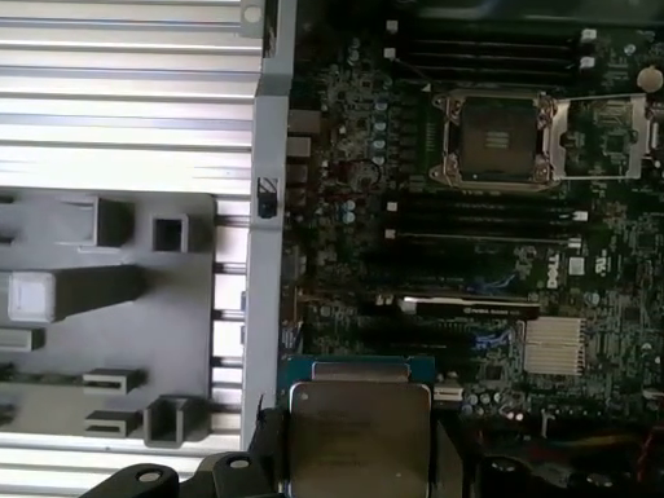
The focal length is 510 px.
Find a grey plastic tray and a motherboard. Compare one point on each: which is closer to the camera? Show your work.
Grey plastic tray: at (73, 304), depth ≈ 31.0 cm
Motherboard: at (486, 278), depth ≈ 40.2 cm
Compare the depths: 31.0 < 40.2
Answer: grey plastic tray
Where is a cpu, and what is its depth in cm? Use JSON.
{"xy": [357, 440], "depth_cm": 15.6}
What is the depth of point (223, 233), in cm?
42.7
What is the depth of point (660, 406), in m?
0.40
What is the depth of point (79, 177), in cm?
42.8
